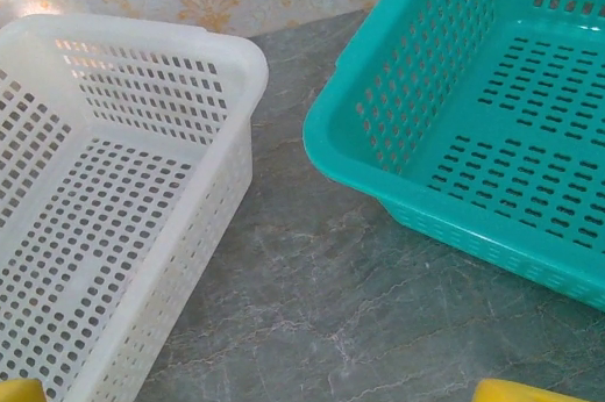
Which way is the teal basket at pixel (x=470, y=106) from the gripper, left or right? right
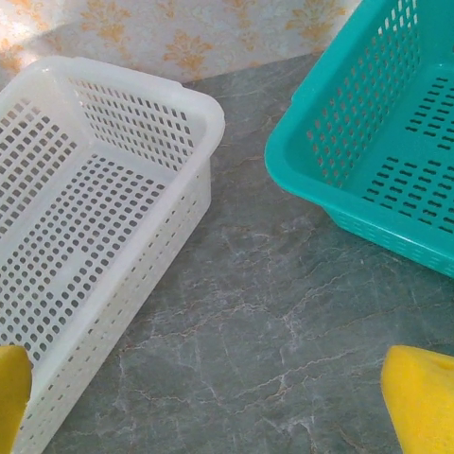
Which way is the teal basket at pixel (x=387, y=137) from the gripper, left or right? right
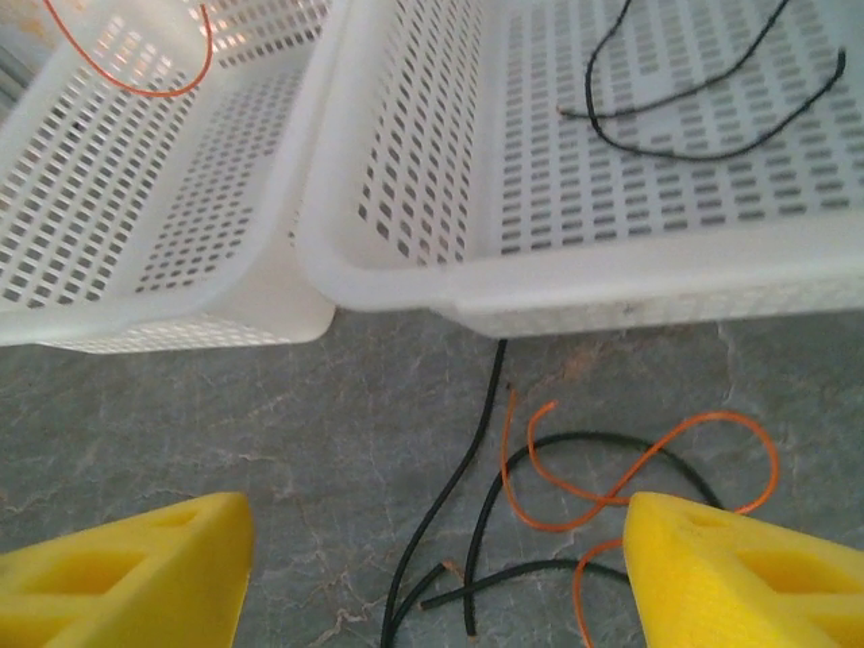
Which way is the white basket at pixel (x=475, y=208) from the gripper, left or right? right
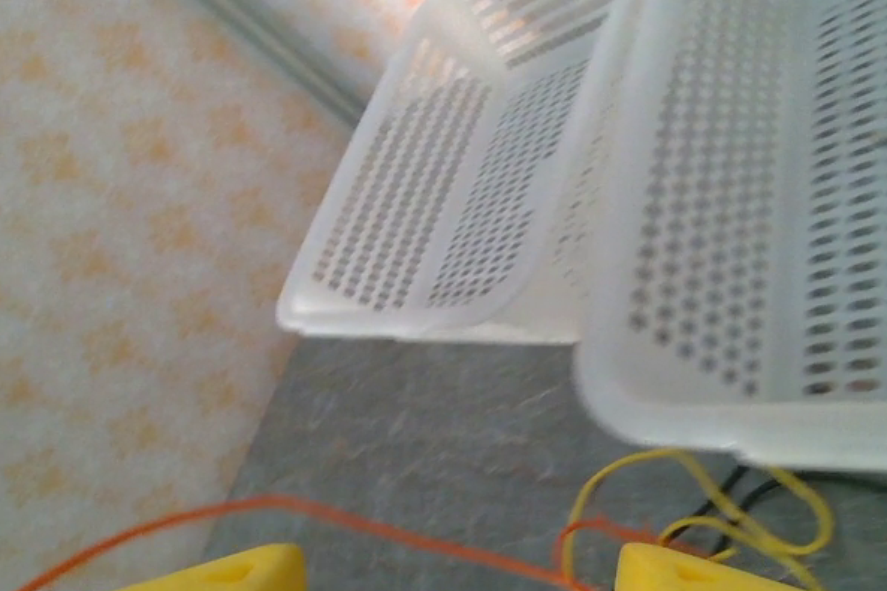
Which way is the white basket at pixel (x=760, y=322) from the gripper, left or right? right
